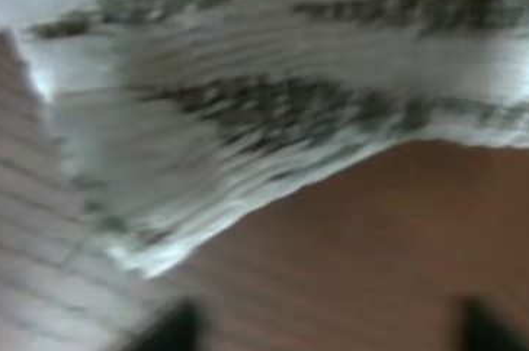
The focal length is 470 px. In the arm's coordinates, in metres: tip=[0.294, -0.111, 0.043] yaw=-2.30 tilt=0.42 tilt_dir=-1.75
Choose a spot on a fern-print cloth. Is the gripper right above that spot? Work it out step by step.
Fern-print cloth: pixel (266, 32)
Spot straight below the gripper: (254, 221)
Offset right in the image ≈ 0.004 m
Offset up in the image ≈ 0.056 m
Image right, in the arm's axes = (cos(yaw), sin(yaw)) = (cos(-2.30), sin(-2.30)) = (-0.666, -0.746)
Image up, in the arm's axes = (-sin(yaw), cos(yaw)) = (0.746, -0.666)
Move = offset right × image right + offset up × image up = 0.004 × (-0.666, -0.746) + 0.056 × (0.746, -0.666) = (0.039, -0.040) m
Target = tip + move = (0.294, -0.111) + (0.039, -0.040) = (0.333, -0.151) m
Length of the move = √(0.039² + (-0.040)²) = 0.056 m
Lined up (within 0.02 m)? 0.056 ≥ 0.02, so no
